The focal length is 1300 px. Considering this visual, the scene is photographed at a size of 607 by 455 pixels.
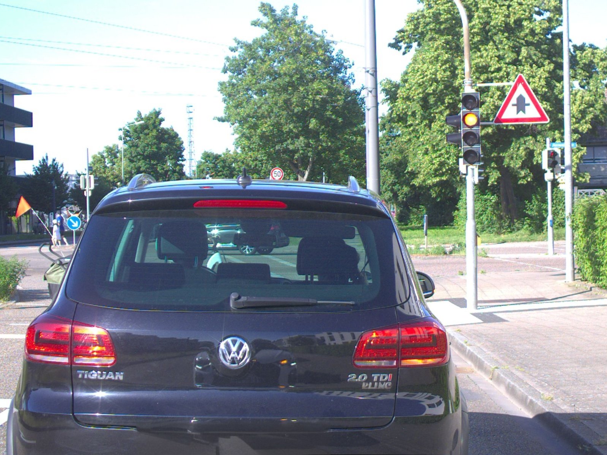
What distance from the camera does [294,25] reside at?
67.9 m

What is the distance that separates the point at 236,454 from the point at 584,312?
14.4 meters

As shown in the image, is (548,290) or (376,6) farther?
(376,6)

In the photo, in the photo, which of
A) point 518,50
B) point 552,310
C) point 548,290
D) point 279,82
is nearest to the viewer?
point 552,310

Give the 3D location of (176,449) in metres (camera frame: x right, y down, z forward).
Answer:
(-0.46, 0.79, 4.69)

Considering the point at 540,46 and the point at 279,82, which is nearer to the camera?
the point at 540,46

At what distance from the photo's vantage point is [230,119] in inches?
2755

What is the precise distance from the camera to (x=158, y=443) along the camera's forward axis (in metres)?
4.65

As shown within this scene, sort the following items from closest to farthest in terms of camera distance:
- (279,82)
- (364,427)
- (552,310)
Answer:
(364,427)
(552,310)
(279,82)

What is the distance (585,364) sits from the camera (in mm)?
12154

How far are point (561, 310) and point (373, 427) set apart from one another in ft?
47.6

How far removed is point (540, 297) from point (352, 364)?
17252mm

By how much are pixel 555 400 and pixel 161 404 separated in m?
5.81

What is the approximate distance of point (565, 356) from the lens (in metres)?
12.9

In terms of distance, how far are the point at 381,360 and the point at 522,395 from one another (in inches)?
246

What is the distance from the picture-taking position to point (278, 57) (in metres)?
67.9

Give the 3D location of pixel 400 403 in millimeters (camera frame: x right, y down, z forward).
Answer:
(353, 634, 4713)

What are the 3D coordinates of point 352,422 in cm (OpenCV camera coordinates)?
(18, 70, 467)

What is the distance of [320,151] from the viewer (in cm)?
6761

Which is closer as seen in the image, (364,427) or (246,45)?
(364,427)

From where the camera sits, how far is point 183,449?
4786 mm

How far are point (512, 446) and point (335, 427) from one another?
4.44 m

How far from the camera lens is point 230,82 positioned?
235ft
